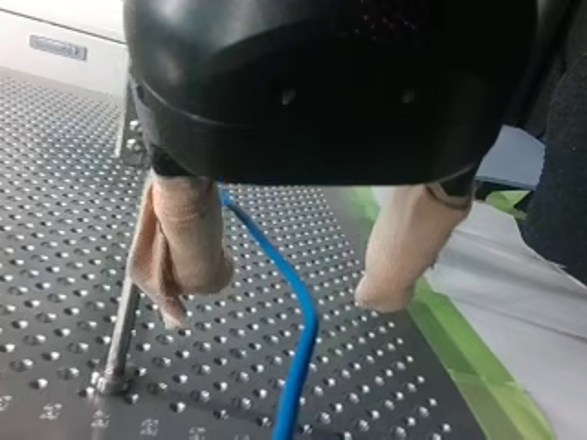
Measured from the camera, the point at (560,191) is 805 mm away.
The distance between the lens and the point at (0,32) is 1158 mm.
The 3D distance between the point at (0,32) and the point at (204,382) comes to 1161 mm.
